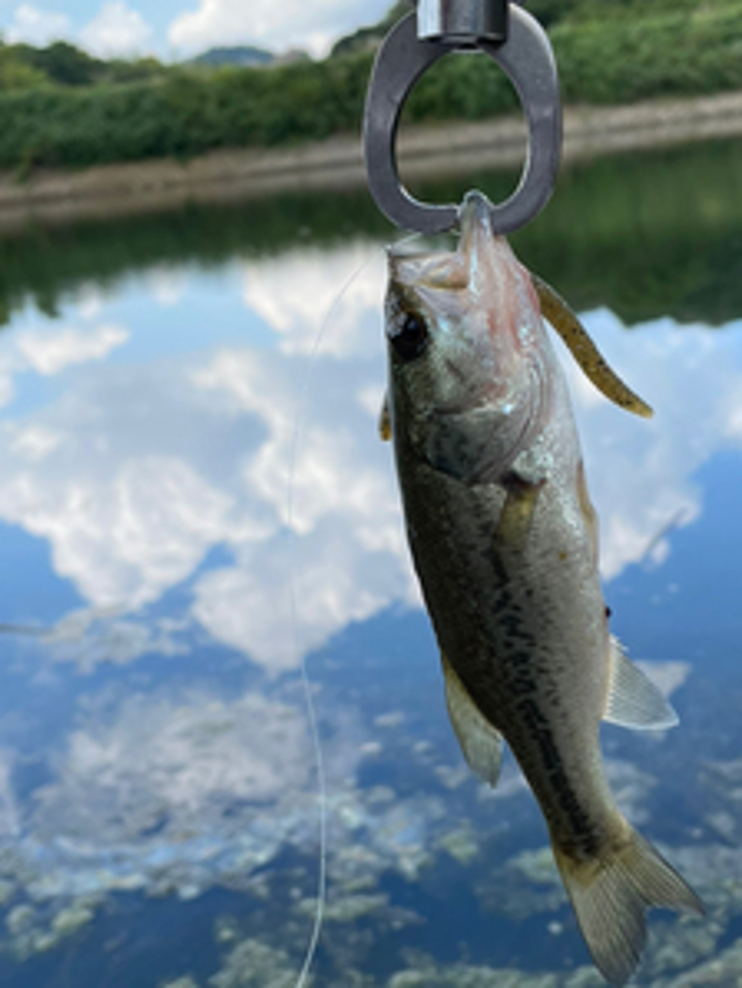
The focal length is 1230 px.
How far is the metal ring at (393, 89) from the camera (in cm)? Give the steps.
Edges: (511, 4), (511, 232)
Real span ~ 4.9 cm
Span in the image = 232 - 4 = 228 px
Depth = focal length * real span / span in the image = 1230 * 4.9 / 228 = 26.4 cm
